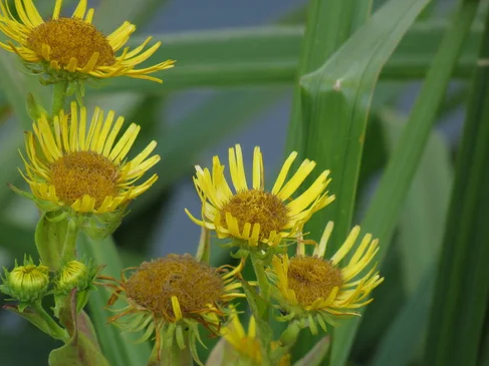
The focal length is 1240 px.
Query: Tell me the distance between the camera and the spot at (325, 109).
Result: 333 millimetres
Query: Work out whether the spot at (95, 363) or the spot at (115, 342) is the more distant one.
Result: The spot at (115, 342)
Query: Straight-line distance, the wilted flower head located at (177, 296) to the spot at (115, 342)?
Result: 96 millimetres
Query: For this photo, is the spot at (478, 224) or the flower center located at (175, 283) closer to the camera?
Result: The flower center located at (175, 283)
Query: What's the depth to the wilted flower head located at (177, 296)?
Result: 268 millimetres
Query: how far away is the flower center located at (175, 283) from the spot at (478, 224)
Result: 163 millimetres
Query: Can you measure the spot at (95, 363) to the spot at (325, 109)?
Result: 98 millimetres
